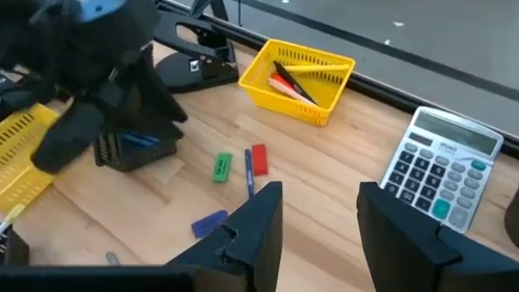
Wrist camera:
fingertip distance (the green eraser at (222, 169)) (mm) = 397
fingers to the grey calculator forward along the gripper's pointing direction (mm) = 312
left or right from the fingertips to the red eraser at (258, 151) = left
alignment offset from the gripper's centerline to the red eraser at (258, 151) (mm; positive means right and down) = -60, +141
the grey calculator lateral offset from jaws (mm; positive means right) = +189
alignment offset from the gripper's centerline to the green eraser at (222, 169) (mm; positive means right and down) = -112, +160
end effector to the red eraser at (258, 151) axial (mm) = 369
